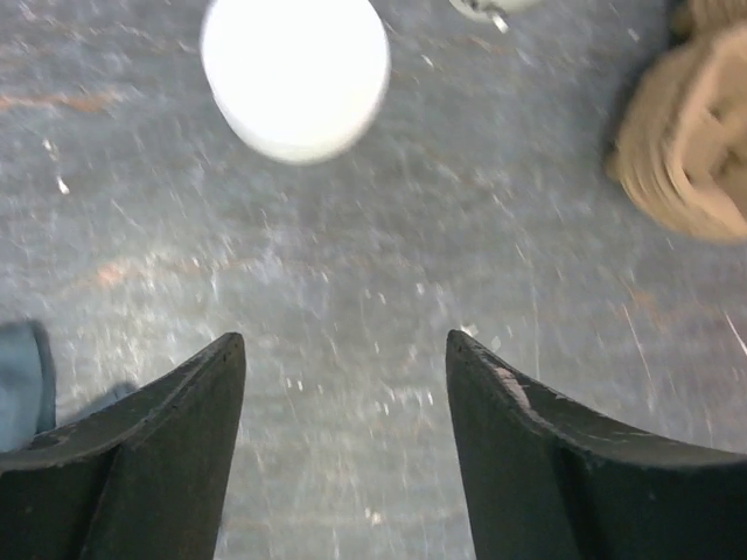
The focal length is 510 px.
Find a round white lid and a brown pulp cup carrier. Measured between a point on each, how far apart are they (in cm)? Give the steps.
Round white lid: at (297, 76), depth ≈ 26.2 cm
Brown pulp cup carrier: at (733, 123), depth ≈ 31.7 cm
Gap across the image ≈ 27.1 cm
Depth gap = 31.7 − 26.2 = 5.5 cm
Distance = √(gap across the image² + depth gap²) = √(27.1² + 5.5²) = 27.7 cm
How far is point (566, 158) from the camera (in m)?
0.34
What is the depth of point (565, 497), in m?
0.07
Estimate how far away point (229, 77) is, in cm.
25.3
